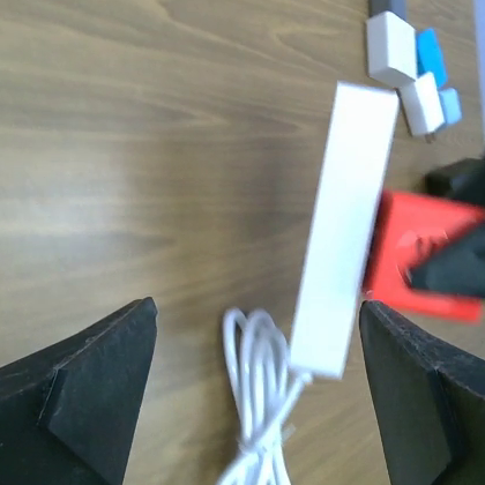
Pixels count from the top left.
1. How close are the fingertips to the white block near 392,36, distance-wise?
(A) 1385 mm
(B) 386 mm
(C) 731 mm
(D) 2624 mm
B
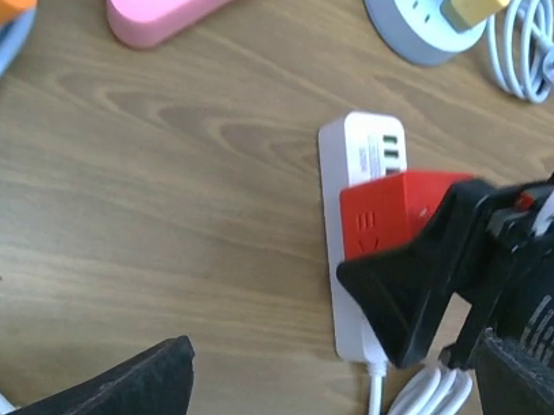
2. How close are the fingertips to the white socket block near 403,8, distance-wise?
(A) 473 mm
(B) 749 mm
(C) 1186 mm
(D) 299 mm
D
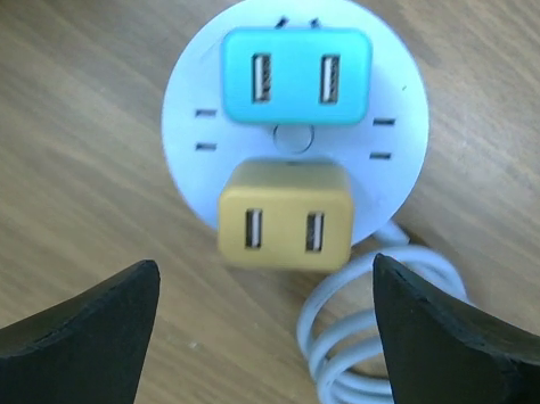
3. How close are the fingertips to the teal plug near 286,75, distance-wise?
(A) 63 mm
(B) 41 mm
A
